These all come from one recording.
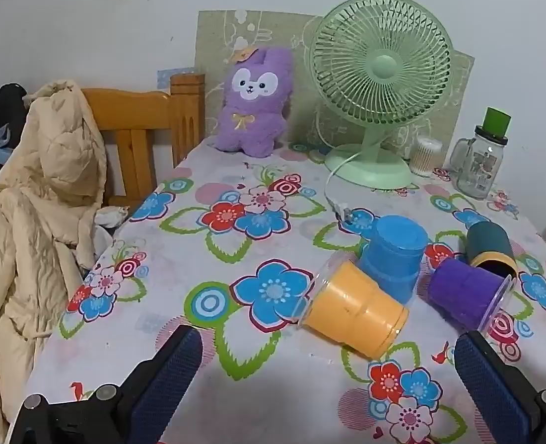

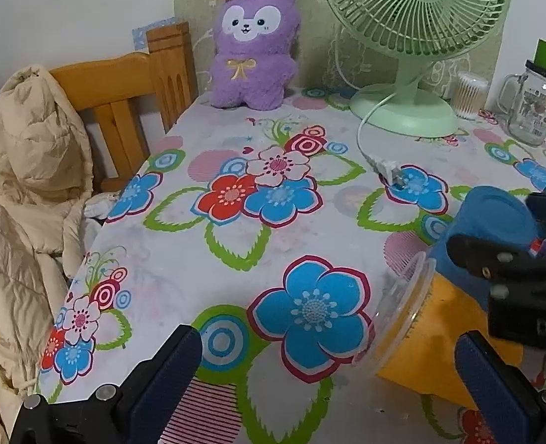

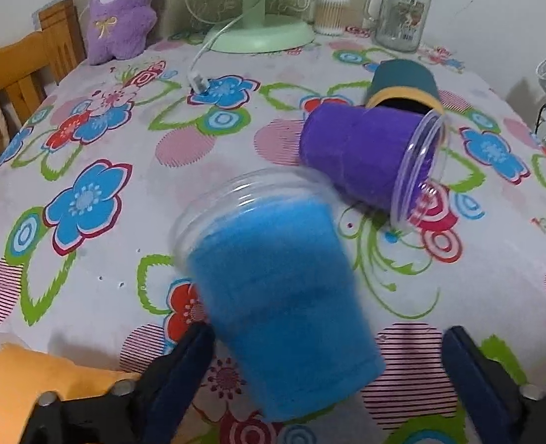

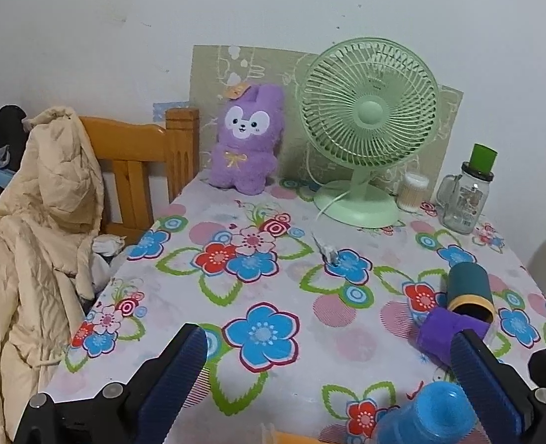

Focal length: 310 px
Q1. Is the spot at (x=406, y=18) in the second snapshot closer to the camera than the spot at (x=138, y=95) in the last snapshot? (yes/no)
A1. Yes

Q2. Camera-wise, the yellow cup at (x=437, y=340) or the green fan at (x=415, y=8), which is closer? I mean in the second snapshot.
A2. The yellow cup

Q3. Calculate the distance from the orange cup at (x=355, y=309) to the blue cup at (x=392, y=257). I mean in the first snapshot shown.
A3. 6.5 cm

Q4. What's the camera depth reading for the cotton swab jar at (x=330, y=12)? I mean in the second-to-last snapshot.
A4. 41.2 cm

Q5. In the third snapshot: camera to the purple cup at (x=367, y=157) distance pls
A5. 15.2 cm

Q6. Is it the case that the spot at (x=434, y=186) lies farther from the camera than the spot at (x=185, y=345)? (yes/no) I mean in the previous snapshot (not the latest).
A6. Yes

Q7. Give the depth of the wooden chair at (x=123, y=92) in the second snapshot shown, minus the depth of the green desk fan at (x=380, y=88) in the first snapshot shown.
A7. 11.8 cm

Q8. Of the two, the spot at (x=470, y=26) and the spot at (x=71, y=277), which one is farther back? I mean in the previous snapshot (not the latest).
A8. The spot at (x=470, y=26)

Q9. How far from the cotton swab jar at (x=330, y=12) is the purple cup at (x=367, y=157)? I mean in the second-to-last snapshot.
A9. 40.9 cm

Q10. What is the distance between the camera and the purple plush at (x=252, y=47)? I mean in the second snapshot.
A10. 38.8 cm

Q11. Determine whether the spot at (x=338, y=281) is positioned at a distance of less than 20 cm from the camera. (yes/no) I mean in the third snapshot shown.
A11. Yes

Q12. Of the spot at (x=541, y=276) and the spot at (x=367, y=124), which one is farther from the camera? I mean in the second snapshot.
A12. The spot at (x=367, y=124)

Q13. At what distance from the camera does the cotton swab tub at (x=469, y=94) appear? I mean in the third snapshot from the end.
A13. 40.0 cm

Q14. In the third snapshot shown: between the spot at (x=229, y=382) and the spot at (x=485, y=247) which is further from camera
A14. The spot at (x=485, y=247)

